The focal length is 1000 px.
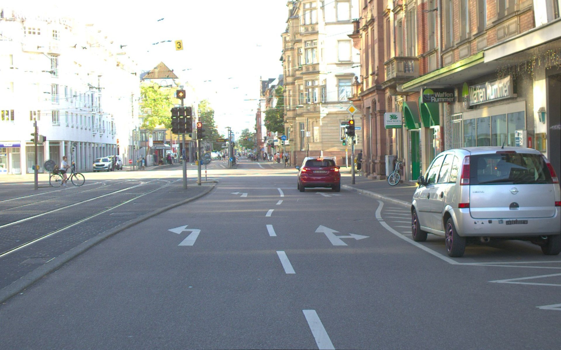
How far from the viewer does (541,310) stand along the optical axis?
32.5 feet

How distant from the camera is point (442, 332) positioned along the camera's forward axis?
8650mm

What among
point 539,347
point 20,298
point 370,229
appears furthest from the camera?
point 370,229

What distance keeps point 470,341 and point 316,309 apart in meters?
2.07

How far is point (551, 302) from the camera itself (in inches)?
413

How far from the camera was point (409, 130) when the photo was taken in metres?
46.6

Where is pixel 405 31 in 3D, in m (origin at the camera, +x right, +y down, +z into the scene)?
(5.98, -6.56, 47.05)

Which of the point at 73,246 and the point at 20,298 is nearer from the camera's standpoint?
the point at 20,298

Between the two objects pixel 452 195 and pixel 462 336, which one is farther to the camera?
pixel 452 195

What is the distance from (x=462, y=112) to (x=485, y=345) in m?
26.6

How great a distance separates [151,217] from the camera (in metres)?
22.8

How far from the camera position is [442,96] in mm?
33434

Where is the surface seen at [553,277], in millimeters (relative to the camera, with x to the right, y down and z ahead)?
(3391, 1300, 12343)

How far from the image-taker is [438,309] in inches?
389

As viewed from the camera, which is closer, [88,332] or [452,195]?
[88,332]

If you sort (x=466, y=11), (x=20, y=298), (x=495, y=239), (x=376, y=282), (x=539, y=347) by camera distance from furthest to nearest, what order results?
(x=466, y=11), (x=495, y=239), (x=376, y=282), (x=20, y=298), (x=539, y=347)

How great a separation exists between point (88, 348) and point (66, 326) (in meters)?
0.94

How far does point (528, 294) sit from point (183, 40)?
90.2 feet

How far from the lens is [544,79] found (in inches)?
975

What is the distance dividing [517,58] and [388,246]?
961 centimetres

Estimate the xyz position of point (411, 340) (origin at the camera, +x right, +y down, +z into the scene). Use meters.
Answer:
(1.09, 1.38, 8.19)

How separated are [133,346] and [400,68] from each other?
35.3 meters

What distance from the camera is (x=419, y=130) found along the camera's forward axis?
4396cm
